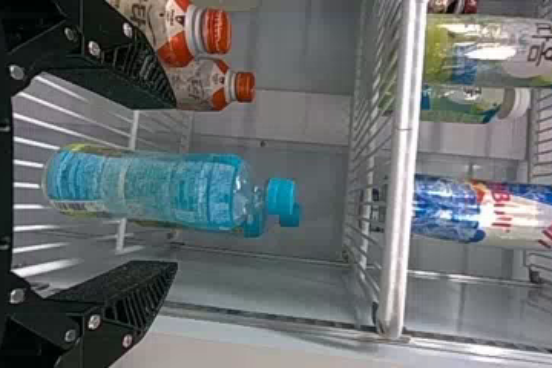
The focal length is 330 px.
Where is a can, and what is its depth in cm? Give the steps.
Location: (499, 212)
Edge pixels: (493, 244), (499, 182)
Span in pixels = √((499 − 493)² + (244 − 182)²) = 62 px
Physical span ≈ 4.7 cm
Depth = focal length × physical span / span in pixels = 330 × 4.7 / 62 = 25.0 cm
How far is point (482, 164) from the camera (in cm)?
54.5
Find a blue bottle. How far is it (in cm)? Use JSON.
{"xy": [169, 189], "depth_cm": 25.6}
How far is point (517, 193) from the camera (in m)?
0.244
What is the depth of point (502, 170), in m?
0.545
